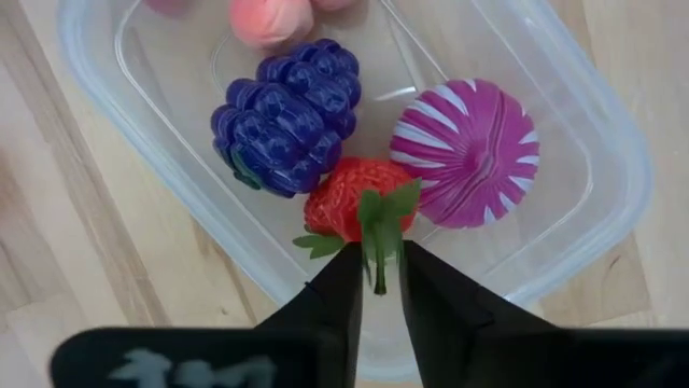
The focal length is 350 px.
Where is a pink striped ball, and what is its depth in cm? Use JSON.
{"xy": [468, 152], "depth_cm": 11.2}
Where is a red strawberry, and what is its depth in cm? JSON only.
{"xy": [347, 203], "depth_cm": 12.0}
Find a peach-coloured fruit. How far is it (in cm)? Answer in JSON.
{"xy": [270, 21], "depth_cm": 12.4}
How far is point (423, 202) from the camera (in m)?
0.12
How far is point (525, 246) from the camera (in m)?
0.16
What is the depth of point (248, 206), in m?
0.17
